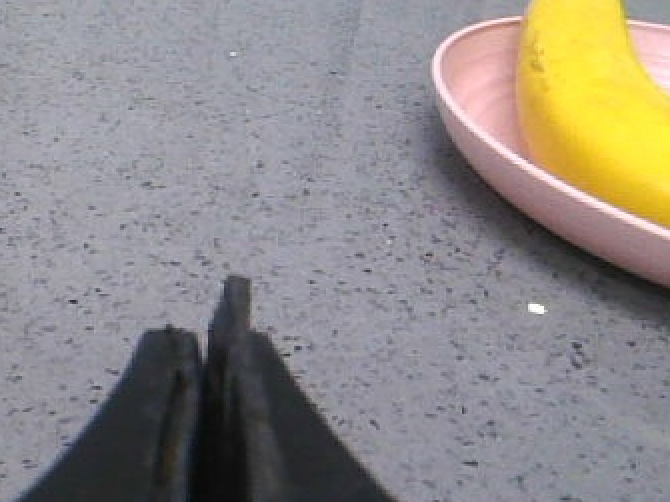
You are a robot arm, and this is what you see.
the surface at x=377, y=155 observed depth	34 centimeters
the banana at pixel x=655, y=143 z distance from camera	28 centimeters
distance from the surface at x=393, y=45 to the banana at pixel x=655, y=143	18 centimeters
